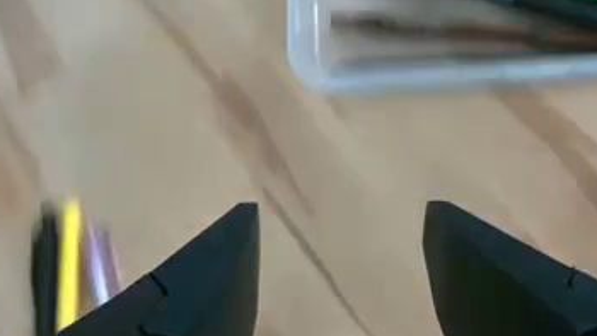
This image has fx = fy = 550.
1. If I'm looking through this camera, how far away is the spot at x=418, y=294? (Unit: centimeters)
26.3
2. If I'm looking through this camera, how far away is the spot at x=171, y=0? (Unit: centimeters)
31.6
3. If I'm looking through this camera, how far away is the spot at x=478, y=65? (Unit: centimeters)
27.8
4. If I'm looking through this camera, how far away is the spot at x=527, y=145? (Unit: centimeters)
26.7
